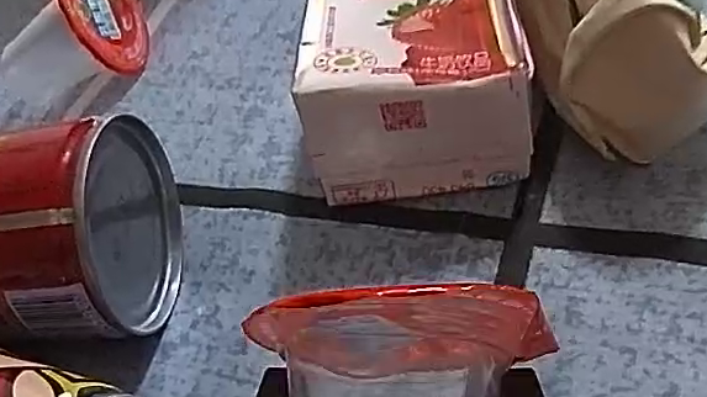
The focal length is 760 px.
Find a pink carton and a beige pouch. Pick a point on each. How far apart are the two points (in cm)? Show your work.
Pink carton: pixel (411, 68), depth ≈ 16.8 cm
Beige pouch: pixel (608, 43), depth ≈ 15.6 cm
Gap across the image ≈ 4.2 cm
Depth gap = 16.8 − 15.6 = 1.2 cm
Straight-line distance = √(gap across the image² + depth gap²) = √(4.2² + 1.2²) = 4.4 cm
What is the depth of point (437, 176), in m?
0.177
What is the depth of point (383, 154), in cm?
17.3
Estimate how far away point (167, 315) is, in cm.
17.5
